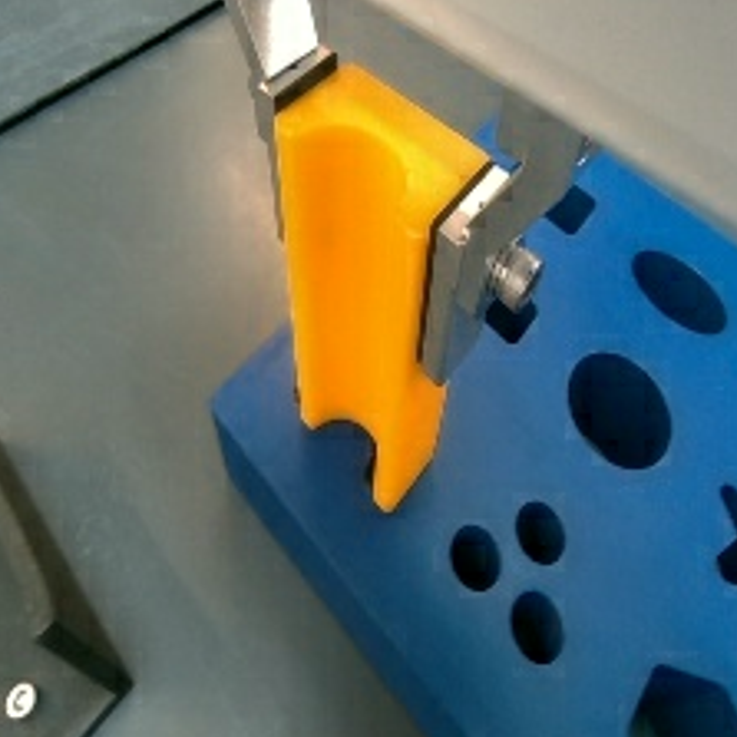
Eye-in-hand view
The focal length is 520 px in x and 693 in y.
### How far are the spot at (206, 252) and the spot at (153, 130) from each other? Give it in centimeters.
Roughly 9.7 cm.

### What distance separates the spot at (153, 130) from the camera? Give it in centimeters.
I'd estimate 34.6 cm.

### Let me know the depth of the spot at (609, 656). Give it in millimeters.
It's roughly 173 mm from the lens.

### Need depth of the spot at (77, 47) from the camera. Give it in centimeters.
35.7 cm from the camera.

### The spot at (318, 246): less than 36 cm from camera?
yes

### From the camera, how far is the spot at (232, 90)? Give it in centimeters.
It's 37.1 cm away.

